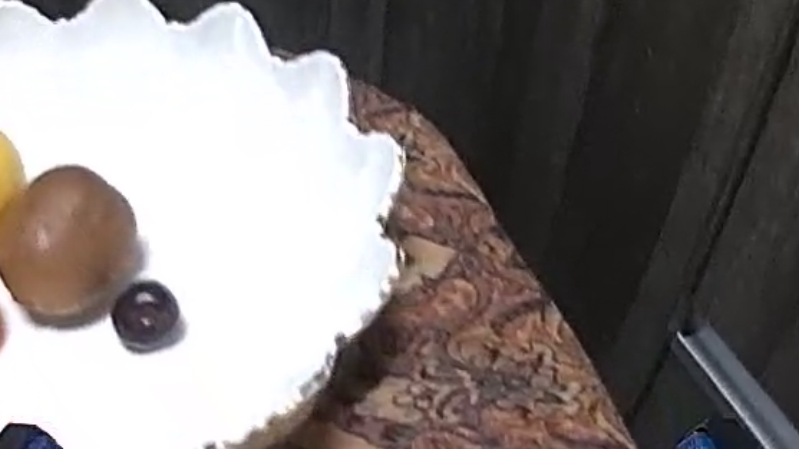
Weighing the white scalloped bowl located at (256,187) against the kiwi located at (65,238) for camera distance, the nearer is the kiwi.
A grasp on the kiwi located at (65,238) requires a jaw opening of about 5 cm.
